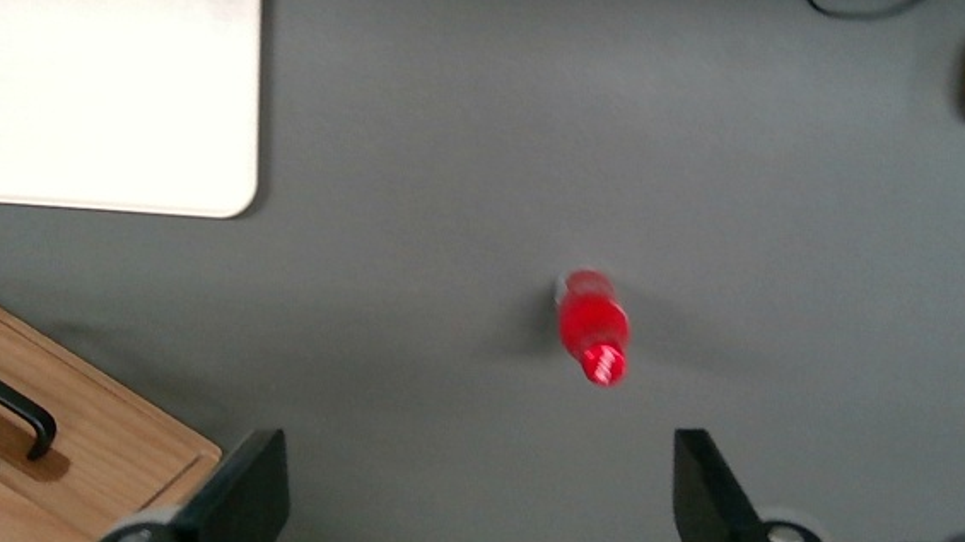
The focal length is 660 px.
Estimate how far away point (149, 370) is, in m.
0.620
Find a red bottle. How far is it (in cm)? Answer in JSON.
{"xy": [591, 327], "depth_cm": 45.8}
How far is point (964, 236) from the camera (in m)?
0.590
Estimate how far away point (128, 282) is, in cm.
61.0
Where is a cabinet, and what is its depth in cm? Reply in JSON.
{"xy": [81, 447], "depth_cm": 52.5}
